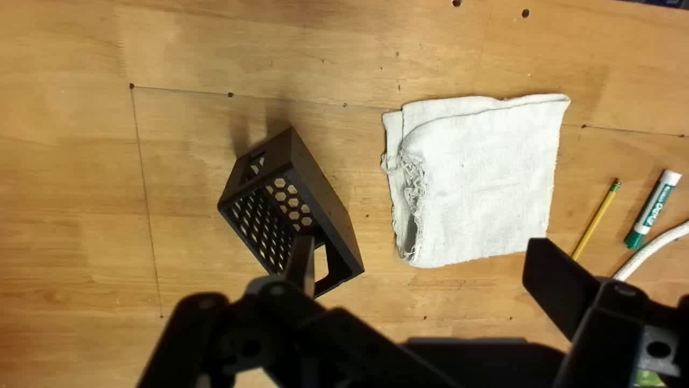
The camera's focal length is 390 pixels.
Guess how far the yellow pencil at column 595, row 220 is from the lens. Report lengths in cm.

Close to 55.7 centimeters.

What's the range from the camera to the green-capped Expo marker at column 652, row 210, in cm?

Roughly 54.9 centimeters.

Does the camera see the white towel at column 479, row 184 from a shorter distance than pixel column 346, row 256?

no

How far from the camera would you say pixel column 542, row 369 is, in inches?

About 3.4 inches from the camera.

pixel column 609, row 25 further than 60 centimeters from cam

no

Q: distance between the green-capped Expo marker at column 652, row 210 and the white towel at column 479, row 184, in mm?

~262 millimeters

